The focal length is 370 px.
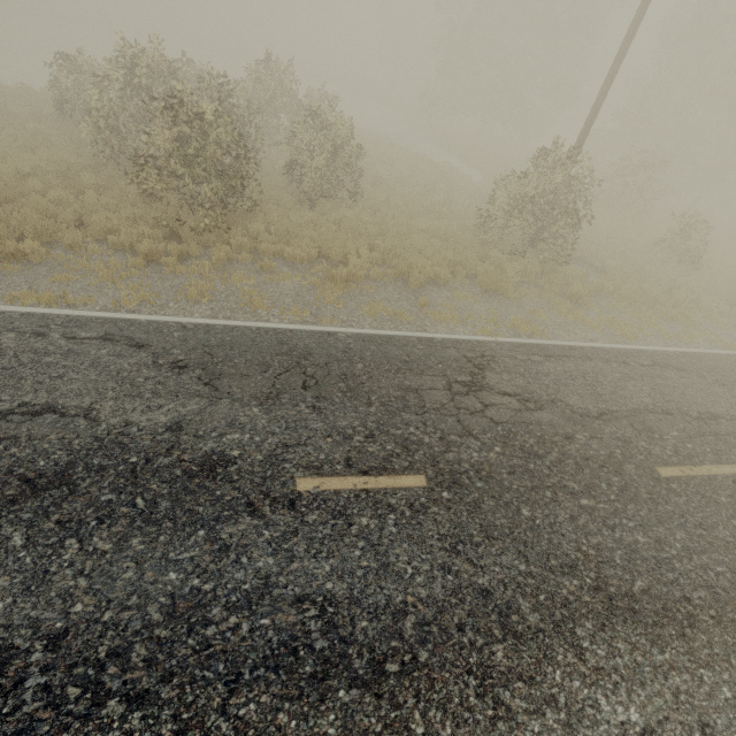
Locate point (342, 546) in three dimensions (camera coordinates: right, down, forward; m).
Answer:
(-0.30, 2.06, 4.25)

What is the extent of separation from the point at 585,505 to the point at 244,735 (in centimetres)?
484

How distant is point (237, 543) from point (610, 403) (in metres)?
7.09

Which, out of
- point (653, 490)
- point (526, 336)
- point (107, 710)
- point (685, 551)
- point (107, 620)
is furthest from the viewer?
point (526, 336)

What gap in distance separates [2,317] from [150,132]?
5.54 metres

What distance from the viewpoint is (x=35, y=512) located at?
394 centimetres

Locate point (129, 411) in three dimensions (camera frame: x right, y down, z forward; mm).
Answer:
(-3313, 599, 5109)

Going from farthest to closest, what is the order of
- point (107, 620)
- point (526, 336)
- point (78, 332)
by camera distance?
1. point (526, 336)
2. point (78, 332)
3. point (107, 620)

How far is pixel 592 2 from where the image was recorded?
77.2ft

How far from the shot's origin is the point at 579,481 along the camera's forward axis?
220 inches

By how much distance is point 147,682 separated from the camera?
314 centimetres

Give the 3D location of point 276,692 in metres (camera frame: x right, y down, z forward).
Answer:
(-0.81, 2.86, 3.24)

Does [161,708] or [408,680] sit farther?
[408,680]

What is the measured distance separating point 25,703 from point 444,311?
8684 millimetres

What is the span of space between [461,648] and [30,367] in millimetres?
6768

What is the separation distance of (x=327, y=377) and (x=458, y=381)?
2.48m

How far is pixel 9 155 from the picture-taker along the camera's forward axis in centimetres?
1120

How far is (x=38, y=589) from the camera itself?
3461 millimetres

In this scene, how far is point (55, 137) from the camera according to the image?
536 inches

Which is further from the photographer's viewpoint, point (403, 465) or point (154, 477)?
point (403, 465)

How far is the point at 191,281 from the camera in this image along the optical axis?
8.19 m

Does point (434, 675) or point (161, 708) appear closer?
point (161, 708)

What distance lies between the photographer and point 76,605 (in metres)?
3.42
